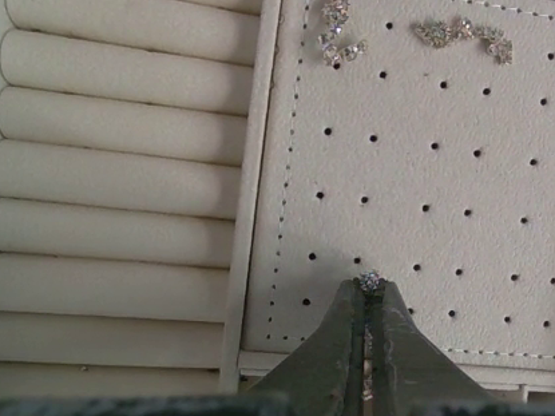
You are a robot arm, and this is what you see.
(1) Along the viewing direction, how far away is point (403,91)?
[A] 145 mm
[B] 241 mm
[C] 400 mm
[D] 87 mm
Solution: A
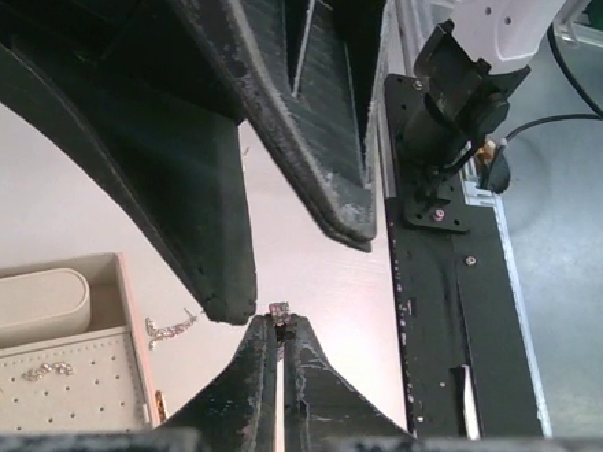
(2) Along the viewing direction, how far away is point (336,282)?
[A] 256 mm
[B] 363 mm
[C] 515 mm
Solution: C
